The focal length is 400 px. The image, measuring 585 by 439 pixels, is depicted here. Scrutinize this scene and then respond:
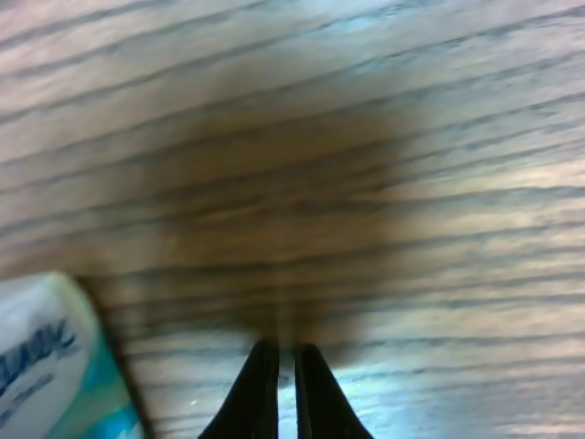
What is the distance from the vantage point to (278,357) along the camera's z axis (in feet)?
0.314

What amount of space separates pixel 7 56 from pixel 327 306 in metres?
0.088

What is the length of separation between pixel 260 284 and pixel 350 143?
3.9 cm

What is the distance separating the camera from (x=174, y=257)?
0.093 meters

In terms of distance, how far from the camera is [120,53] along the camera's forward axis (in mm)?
82

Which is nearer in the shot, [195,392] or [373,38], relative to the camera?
[373,38]

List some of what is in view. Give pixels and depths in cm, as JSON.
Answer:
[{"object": "tissue pack", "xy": [11, 357], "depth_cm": 7.9}]

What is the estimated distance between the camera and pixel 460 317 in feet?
0.309

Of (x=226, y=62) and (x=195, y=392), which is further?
(x=195, y=392)

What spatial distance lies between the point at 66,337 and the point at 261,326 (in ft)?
0.143

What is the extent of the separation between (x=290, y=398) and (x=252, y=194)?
0.177 ft

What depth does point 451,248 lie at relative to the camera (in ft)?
0.295

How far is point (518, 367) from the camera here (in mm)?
97

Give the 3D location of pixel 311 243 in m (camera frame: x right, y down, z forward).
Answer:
(0.004, 0.005, 0.091)

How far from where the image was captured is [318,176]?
0.285 ft

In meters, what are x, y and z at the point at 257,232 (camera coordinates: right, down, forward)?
(-0.008, 0.003, 0.091)

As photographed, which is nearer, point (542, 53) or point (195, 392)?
point (542, 53)

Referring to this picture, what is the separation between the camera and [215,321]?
3.80 inches
